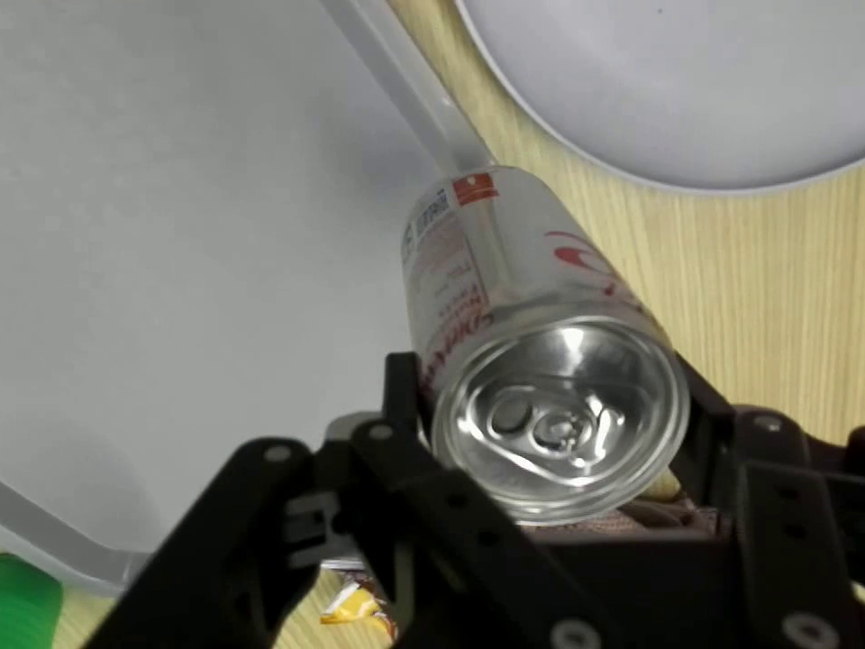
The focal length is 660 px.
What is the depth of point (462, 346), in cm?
13.8
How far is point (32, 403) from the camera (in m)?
0.307
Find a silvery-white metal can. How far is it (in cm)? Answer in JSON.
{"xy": [555, 393], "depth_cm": 14.1}
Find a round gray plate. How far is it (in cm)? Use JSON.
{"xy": [715, 95], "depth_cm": 26.8}
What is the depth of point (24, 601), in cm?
33.9
